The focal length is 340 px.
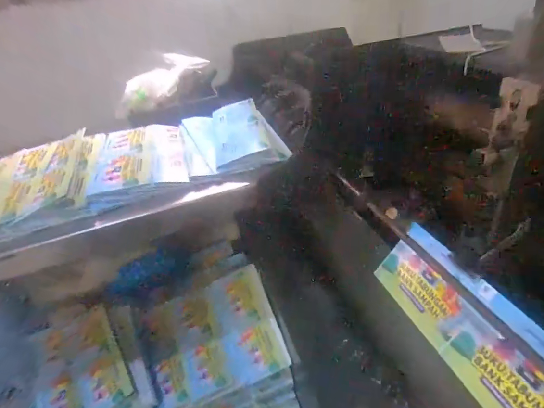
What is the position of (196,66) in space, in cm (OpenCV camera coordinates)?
(-21.0, -38.2, 93.8)

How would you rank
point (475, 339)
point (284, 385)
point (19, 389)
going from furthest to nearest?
point (19, 389) → point (284, 385) → point (475, 339)

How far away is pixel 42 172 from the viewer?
2.131 feet

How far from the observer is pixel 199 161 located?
2.185 ft

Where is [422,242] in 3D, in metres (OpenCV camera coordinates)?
(0.220, 0.056, 0.494)

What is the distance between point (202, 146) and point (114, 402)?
0.672 metres

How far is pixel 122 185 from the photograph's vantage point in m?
0.576

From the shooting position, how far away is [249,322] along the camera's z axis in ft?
3.208

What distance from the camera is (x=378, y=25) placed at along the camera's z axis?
1.239 metres

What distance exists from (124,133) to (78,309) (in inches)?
20.80

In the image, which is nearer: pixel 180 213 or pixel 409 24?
pixel 180 213

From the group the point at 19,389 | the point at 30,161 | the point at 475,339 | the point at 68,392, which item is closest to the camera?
the point at 475,339

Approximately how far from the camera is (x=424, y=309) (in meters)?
0.473

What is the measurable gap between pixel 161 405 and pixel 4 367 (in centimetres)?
63.1

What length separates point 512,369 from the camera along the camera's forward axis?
369 millimetres

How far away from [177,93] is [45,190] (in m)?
0.456

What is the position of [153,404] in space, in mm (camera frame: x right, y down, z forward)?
(-302, 511, 860)

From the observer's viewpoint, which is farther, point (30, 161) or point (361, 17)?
point (361, 17)

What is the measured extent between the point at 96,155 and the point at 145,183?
7.24 inches

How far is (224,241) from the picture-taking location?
3.585 ft

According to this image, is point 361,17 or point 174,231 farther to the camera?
point 361,17

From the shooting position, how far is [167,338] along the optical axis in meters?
0.955

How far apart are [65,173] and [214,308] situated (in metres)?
0.582
